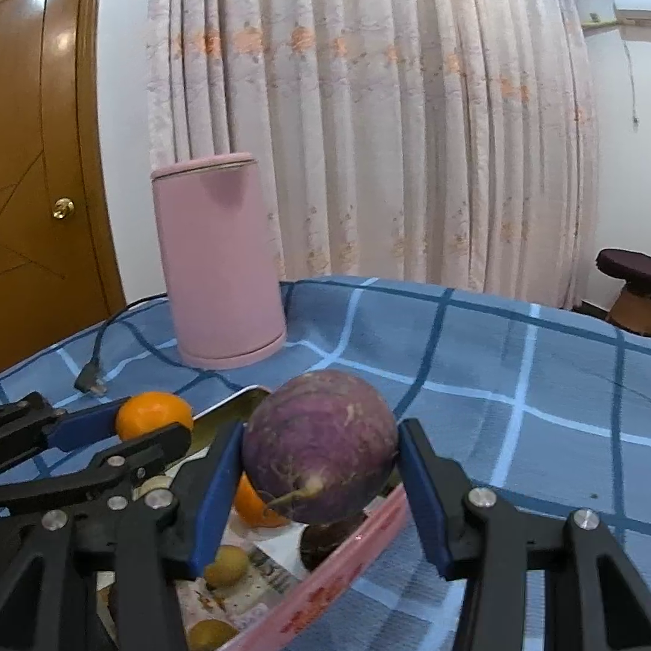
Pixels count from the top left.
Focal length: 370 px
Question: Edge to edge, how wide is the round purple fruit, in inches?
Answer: 1.8 in

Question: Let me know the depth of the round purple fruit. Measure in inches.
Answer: 3.6 in

